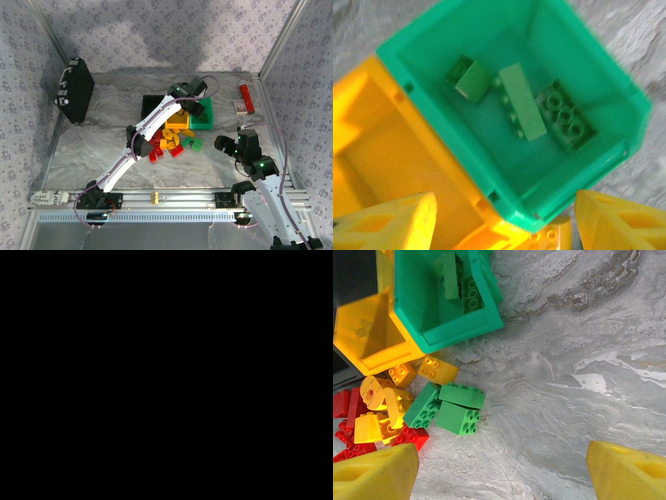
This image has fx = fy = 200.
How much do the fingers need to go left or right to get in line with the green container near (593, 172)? Right: 7.1 centimetres
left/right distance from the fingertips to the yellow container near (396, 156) Left: 11.1 centimetres
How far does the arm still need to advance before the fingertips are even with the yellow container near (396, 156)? 10.4 centimetres
